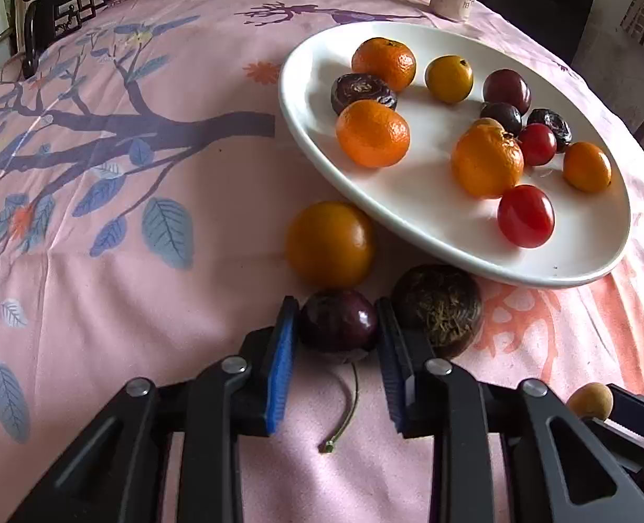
- How far from the camera would you say the spot at (509, 239) is?
A) 21 centimeters B) 14 centimeters C) 10 centimeters
- B
- Which is further off, the spot at (548, 234) or the spot at (328, 20)?
A) the spot at (548, 234) B) the spot at (328, 20)
- B
- I want to know how far the spot at (559, 220) is from the camera.
A) 16 centimeters B) 11 centimeters
- A
- If I'm looking through this camera, how far away is the spot at (357, 280)?
A) 12 centimeters B) 6 centimeters
- A
